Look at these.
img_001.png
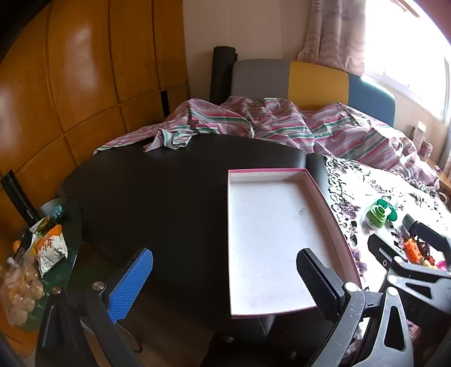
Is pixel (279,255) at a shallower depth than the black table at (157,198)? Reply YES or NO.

YES

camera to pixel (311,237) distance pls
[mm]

272

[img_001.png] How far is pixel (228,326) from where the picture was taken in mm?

183

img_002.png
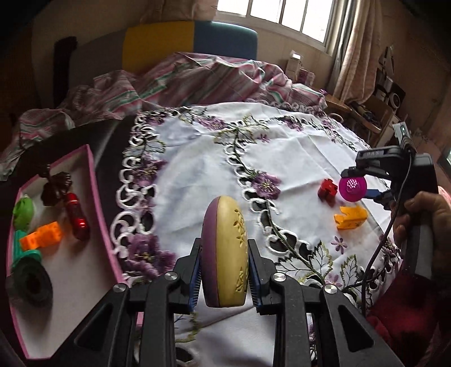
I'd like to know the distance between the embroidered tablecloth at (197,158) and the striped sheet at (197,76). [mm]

455

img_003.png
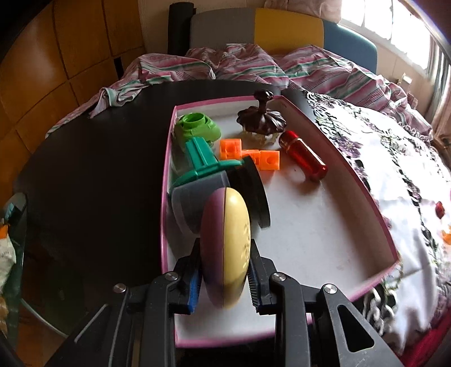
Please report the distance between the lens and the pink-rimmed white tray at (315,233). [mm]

140

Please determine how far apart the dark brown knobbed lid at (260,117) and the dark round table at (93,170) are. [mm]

266

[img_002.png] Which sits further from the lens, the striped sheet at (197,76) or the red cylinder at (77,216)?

striped sheet

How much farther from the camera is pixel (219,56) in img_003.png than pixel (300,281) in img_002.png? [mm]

407

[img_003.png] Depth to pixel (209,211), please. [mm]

86

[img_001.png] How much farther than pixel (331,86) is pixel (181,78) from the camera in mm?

461

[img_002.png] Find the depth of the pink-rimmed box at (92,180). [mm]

180

